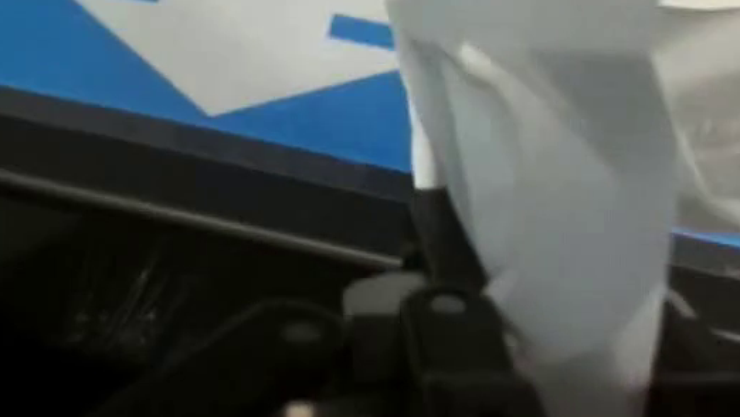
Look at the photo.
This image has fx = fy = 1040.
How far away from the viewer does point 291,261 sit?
0.254 m.
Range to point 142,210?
0.253 m.
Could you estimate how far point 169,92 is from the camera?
0.261 m.
